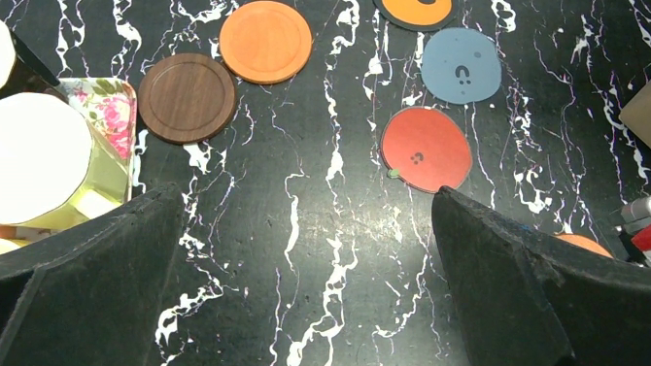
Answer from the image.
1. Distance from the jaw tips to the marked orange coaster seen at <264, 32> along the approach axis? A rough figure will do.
0.27 metres
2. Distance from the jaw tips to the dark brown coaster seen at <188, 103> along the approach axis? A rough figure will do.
0.19 metres
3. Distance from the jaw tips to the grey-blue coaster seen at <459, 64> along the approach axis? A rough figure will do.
0.25 metres
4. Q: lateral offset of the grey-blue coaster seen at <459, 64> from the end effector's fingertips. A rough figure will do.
0.15 metres to the right
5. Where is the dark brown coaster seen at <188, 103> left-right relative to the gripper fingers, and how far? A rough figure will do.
0.11 metres to the left
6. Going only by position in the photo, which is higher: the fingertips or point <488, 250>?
the fingertips
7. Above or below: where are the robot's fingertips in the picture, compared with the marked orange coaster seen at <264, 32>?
below
